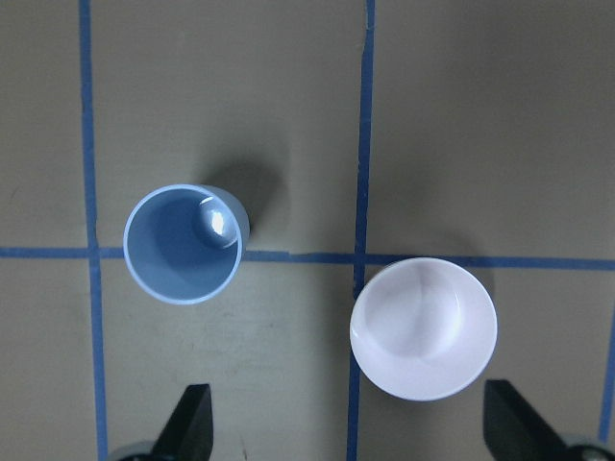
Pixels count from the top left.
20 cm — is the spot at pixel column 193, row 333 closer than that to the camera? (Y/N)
N
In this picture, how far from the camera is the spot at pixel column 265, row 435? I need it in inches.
roughly 16.8 in
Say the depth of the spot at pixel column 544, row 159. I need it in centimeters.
roughly 38.6 cm
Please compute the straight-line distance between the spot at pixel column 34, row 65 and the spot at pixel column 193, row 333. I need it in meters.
roughly 0.270 m
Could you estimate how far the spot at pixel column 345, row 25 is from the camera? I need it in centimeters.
roughly 37.0 cm
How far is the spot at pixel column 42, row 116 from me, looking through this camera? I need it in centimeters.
roughly 38.2 cm
